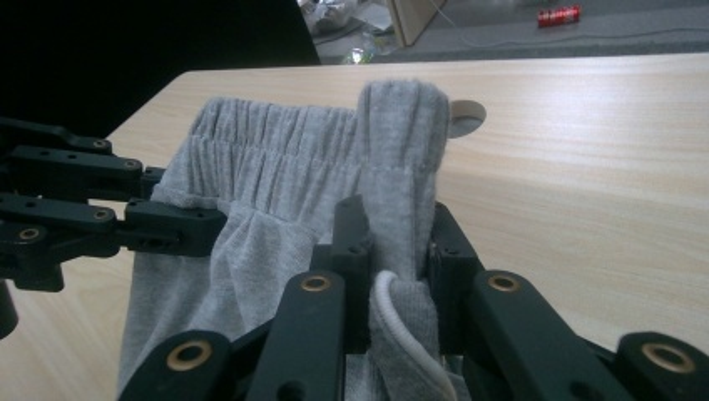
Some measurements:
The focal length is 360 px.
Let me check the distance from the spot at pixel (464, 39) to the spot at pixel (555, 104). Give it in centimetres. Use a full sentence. The actual distance between the spot at pixel (464, 39) and the spot at pixel (555, 104) is close to 153.0 cm.
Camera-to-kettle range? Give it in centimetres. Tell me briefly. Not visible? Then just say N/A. N/A
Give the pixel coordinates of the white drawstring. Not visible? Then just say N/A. (393, 321)
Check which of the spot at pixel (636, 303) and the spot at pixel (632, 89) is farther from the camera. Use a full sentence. Between the spot at pixel (636, 303) and the spot at pixel (632, 89), the one lying at greater depth is the spot at pixel (632, 89).
